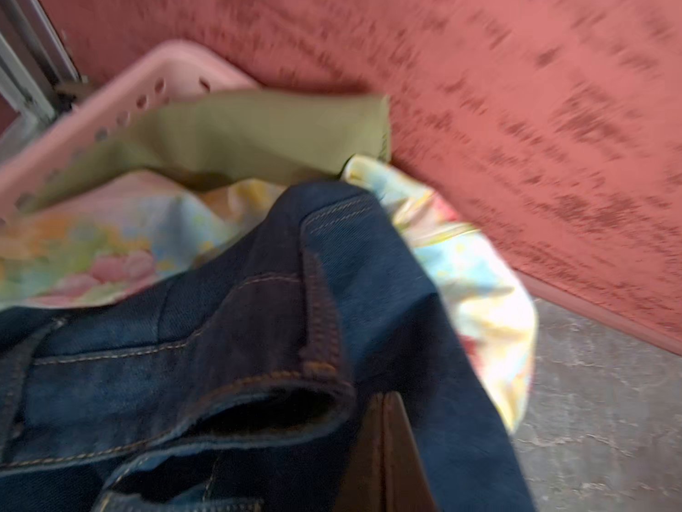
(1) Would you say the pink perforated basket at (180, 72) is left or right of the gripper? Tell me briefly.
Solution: It's left for the pink perforated basket.
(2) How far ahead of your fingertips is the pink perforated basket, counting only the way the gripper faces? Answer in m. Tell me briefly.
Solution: Around 0.153 metres to go.
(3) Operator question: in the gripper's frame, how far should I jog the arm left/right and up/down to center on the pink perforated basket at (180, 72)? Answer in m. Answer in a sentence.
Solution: The gripper should go 0.122 metres to the left and 0.086 metres up.
